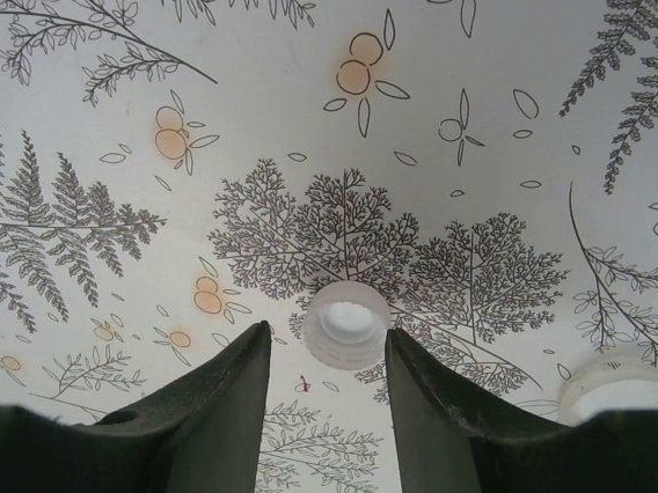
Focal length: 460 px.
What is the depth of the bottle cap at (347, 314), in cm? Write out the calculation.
Actual span ≈ 3.3 cm
Edge pixels: (335, 367), (356, 282)
Span in pixels = √((356 - 335)² + (367 - 282)²) = 88 px
Depth = focal length × actual span / span in pixels = 460 × 3.3 / 88 = 17.2 cm
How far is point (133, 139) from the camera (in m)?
0.146
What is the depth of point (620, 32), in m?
0.114
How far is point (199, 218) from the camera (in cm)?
15.7
